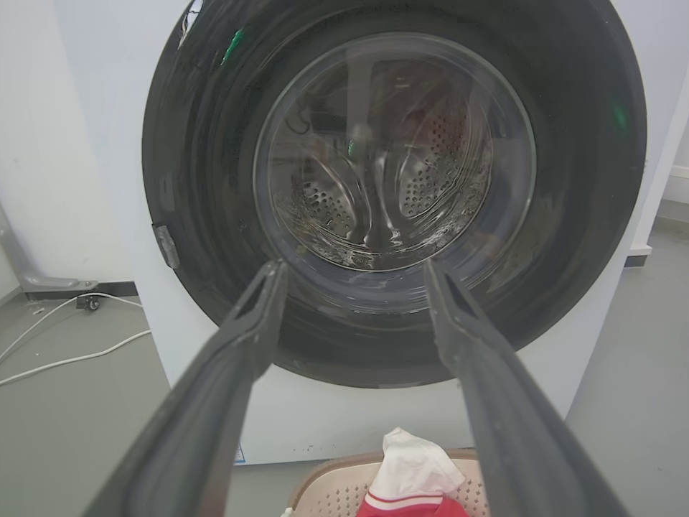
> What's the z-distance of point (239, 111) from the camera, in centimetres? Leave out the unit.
33.0
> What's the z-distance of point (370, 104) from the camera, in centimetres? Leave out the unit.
36.6
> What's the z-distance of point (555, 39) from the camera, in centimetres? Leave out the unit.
28.3
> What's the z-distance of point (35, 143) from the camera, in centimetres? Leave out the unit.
90.2
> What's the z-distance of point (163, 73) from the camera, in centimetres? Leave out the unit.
30.2
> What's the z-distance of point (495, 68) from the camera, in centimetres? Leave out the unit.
31.2
